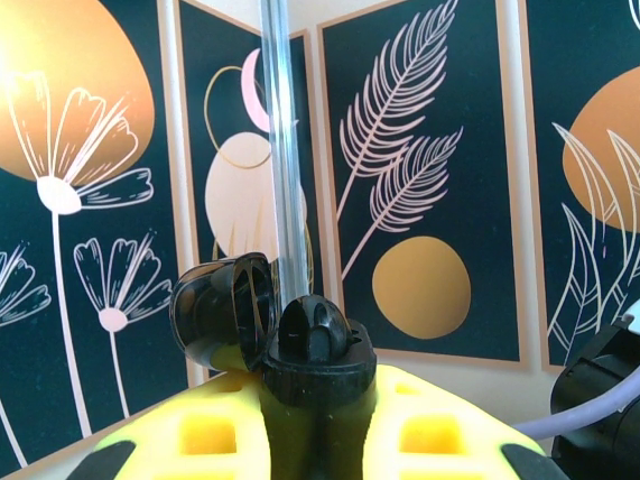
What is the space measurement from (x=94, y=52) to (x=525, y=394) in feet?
2.616

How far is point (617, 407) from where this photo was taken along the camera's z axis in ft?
0.665

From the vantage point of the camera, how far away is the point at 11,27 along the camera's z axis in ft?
1.576

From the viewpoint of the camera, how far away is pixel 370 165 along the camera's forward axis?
0.809 meters

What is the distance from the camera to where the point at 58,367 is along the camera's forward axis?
20.23 inches

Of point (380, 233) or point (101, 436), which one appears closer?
point (101, 436)

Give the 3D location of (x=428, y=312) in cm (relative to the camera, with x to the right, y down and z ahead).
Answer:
(18.9, 12.5, 77.6)

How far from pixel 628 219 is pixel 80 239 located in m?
0.728

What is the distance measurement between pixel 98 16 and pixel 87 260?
0.323 meters

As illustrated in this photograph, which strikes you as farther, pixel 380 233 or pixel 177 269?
pixel 380 233

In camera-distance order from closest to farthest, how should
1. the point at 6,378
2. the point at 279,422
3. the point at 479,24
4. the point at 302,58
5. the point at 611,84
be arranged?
1. the point at 279,422
2. the point at 6,378
3. the point at 611,84
4. the point at 479,24
5. the point at 302,58

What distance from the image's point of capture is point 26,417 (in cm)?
48.3

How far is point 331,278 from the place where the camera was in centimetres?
87.4

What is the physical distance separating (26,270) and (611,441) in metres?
0.544

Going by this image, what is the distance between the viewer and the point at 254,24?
851 mm

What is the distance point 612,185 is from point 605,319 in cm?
19.0

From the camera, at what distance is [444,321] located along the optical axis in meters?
0.763

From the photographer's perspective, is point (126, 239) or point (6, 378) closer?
point (6, 378)

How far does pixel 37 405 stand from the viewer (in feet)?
1.614

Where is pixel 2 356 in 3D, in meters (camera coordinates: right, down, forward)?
(-0.338, 0.124, 0.464)

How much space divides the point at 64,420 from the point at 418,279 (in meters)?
0.561

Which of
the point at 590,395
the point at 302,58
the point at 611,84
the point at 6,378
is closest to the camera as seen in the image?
the point at 590,395

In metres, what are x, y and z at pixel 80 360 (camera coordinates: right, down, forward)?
(-0.294, 0.147, 0.536)
